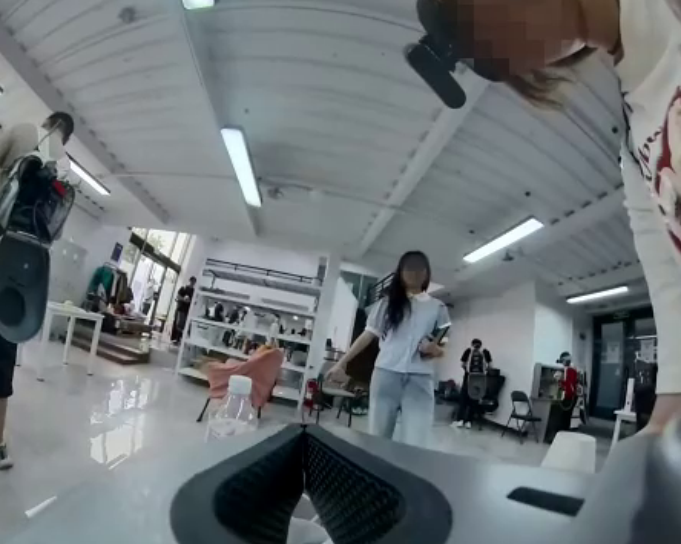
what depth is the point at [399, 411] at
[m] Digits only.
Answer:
1.23
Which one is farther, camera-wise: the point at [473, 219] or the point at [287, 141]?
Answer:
point at [473, 219]
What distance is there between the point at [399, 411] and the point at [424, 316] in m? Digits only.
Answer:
0.59
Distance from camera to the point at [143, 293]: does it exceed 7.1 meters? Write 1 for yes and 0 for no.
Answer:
0
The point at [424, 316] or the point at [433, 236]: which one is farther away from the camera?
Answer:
point at [433, 236]
